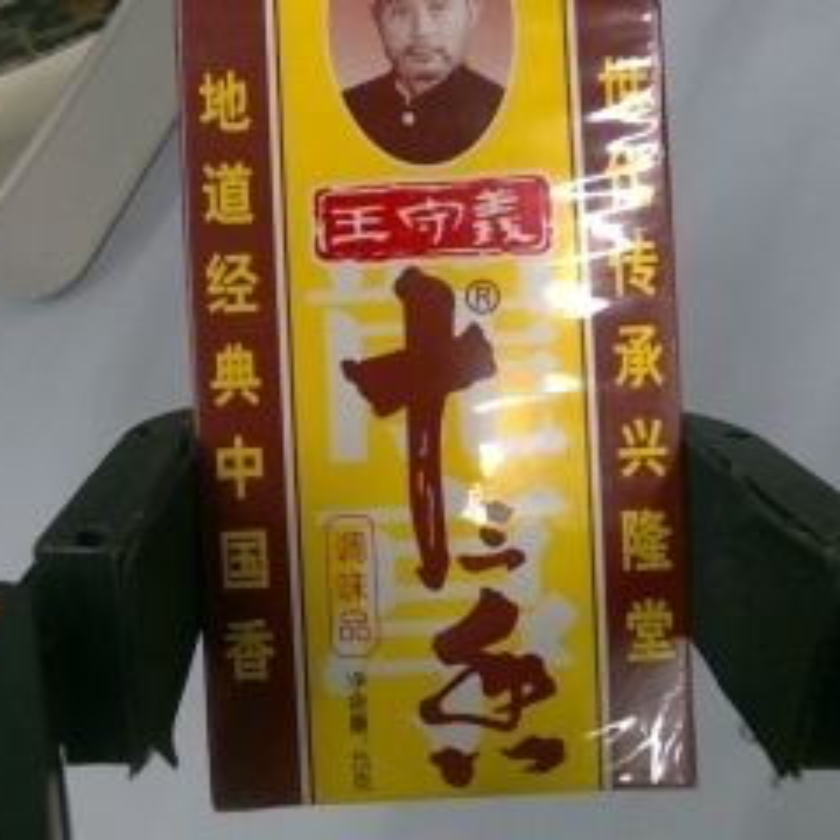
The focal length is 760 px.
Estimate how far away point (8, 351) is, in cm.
26.3
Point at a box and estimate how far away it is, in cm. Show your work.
Position in the image: (428, 222)
Opposite edges: (197, 405), (676, 384)
Size in the image = sqrt((676 - 197)^2 + (405 - 384)^2) = 479 px
Physical size ≈ 5.1 cm
Depth = focal length * physical size / size in the image = 760 * 5.1 / 479 = 8.1 cm
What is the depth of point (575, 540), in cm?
8.1
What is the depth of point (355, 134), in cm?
8.2
